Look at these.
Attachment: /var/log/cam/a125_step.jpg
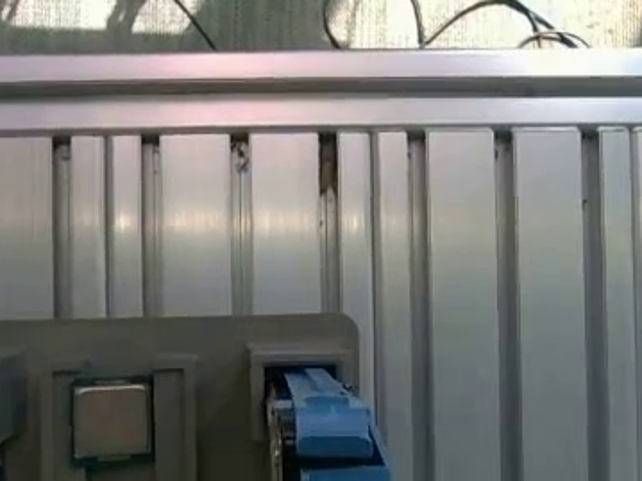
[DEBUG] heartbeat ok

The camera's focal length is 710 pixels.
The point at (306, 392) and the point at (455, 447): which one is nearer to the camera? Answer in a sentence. It looks like the point at (306, 392) is nearer.
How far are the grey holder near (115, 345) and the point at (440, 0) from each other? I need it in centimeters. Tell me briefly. Around 106.5 cm, point to point.
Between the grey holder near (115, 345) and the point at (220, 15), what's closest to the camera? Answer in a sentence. It's the grey holder near (115, 345).
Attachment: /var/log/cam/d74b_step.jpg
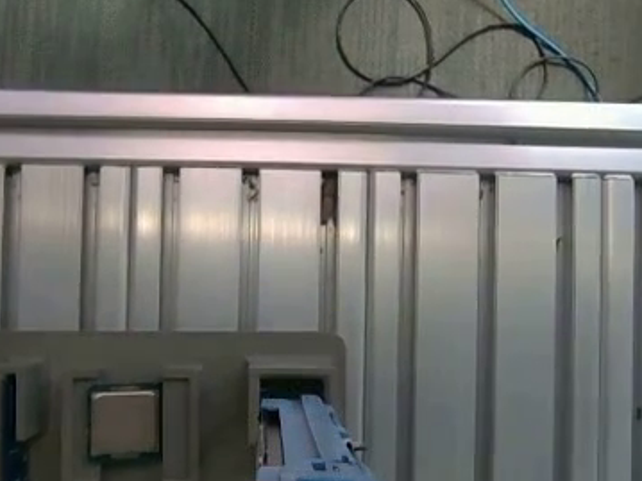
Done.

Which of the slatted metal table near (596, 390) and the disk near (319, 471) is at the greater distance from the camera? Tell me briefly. The slatted metal table.
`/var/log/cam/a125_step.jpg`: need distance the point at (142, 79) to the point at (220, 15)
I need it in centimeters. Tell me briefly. About 92.6 cm, straight-line.
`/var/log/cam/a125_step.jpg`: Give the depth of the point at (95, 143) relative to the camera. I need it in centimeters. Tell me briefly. Somewhere near 31.6 cm.
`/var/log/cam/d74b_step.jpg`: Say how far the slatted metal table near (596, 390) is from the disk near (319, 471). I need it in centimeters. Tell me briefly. Somewhere around 26.2 cm.
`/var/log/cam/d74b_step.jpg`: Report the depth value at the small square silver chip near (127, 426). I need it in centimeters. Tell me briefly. Looks like 32.5 cm.
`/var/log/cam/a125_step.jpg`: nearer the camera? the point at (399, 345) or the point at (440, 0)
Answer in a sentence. The nearer one is the point at (399, 345).
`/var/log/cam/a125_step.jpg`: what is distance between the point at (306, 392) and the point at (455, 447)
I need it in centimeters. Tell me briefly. Around 14.9 cm.
